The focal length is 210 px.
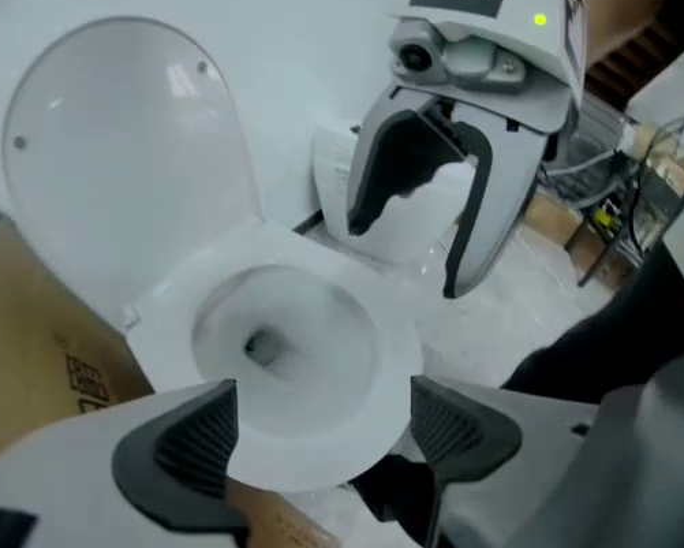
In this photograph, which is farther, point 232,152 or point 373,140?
point 232,152

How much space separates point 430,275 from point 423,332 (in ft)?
0.948

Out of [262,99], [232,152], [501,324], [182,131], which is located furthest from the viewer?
[501,324]

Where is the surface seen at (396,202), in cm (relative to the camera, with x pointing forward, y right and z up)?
(71.4, 19.7, 25.5)

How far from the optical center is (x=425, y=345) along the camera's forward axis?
2.125 ft

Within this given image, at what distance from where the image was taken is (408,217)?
738 millimetres

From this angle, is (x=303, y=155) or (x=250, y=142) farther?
(x=303, y=155)

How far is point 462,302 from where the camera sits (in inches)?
30.03

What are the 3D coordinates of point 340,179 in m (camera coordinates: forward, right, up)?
(0.745, -0.002, 0.358)

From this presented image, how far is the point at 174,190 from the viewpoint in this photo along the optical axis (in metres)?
0.263

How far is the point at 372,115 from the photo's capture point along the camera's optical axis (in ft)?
0.444

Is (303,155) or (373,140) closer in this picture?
(373,140)

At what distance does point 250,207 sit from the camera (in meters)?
0.388

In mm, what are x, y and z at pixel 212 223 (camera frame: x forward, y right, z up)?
(335, -238, 96)

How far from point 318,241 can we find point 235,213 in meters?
0.657

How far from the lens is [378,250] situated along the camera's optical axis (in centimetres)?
89.7

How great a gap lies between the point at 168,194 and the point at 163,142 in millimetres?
85

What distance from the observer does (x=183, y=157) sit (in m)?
0.258

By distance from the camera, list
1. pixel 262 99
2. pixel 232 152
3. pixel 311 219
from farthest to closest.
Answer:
pixel 311 219 > pixel 262 99 > pixel 232 152

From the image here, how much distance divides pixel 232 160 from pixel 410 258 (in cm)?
77.5

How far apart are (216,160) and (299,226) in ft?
2.188

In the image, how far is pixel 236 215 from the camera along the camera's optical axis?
1.214ft

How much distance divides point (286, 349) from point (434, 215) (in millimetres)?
658
